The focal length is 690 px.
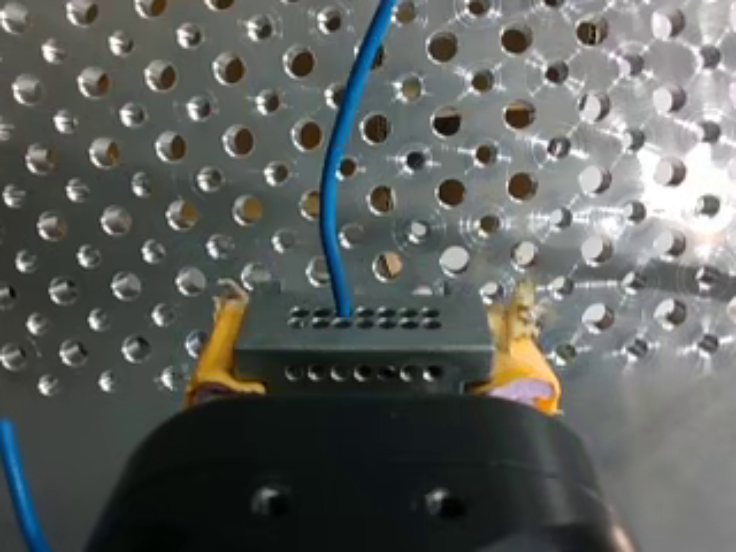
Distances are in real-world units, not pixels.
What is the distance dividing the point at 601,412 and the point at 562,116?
8.8cm

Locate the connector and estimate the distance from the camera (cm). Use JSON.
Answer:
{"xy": [355, 330], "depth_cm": 11.7}

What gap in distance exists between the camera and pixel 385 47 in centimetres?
19.2

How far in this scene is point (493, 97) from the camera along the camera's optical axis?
0.193 metres

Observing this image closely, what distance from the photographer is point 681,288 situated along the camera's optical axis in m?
0.198

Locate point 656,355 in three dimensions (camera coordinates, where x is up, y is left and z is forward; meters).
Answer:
(-0.023, -0.084, 0.202)

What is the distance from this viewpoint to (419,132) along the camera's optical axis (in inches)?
7.71

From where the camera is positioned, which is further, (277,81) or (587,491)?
(277,81)

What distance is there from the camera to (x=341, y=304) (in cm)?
12.4

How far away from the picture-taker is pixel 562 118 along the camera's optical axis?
0.632 feet

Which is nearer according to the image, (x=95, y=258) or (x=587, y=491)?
(x=587, y=491)

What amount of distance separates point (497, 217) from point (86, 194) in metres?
0.123

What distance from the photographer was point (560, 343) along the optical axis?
0.669ft

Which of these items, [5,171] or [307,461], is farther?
[5,171]

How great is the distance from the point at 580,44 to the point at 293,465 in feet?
0.507

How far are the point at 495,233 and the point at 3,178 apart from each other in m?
0.148

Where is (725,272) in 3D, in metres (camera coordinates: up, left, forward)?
(0.001, -0.101, 0.197)

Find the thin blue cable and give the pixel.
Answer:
[330, 173]

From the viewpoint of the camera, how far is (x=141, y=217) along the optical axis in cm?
20.6
